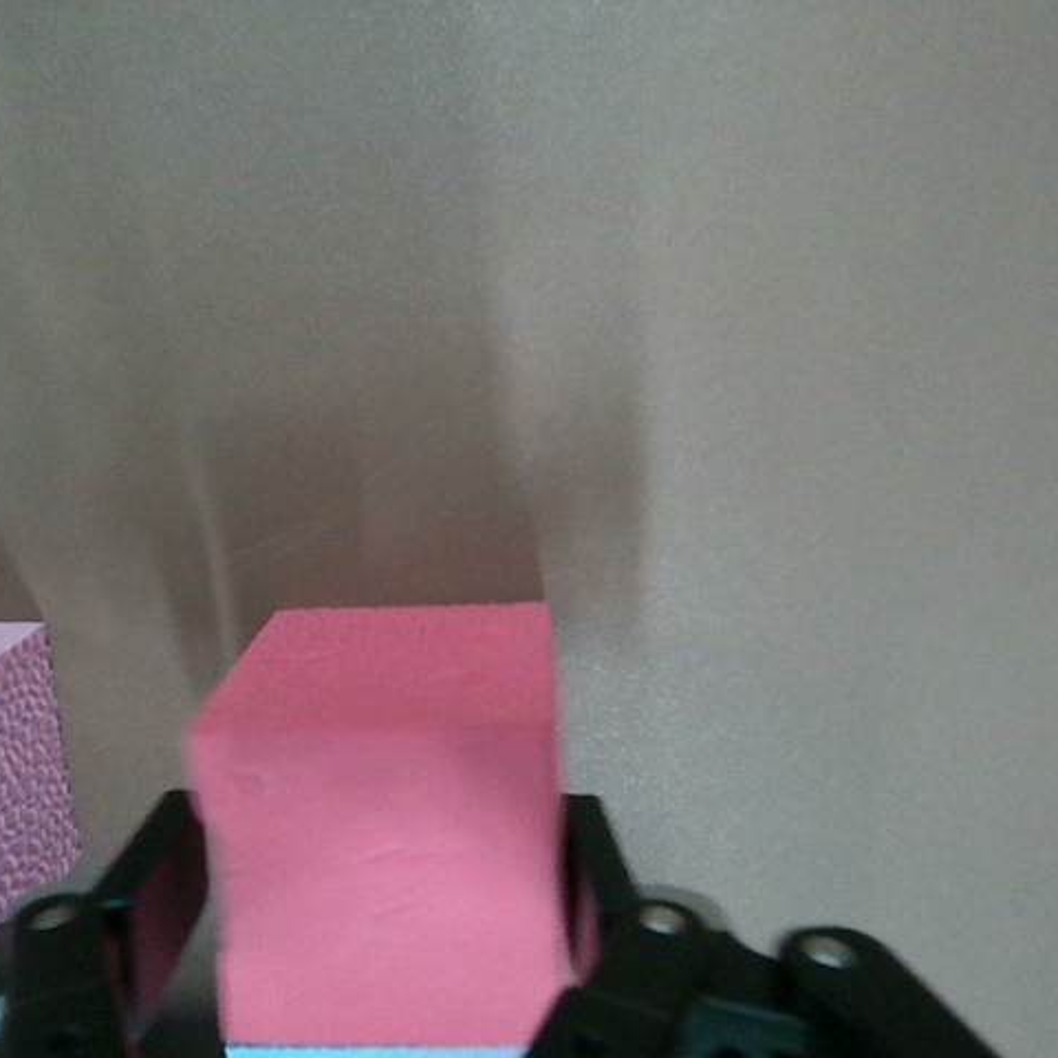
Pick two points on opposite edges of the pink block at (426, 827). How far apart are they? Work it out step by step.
Physical size ~ 5.3 cm
Opposite edges: (211, 836), (561, 822)
Apparent size = sqrt((561 - 211)**2 + (836 - 822)**2) = 350 px
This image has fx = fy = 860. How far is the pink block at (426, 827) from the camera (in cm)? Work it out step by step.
Depth = focal length * physical size / apparent size = 860 * 5.3 / 350 = 13.0 cm
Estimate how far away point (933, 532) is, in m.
0.18
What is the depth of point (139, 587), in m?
0.19
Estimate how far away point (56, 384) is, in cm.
17.9
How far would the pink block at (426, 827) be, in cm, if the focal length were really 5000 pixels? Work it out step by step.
Depth = focal length * physical size / apparent size = 5000 * 5.3 / 350 = 75.7 cm
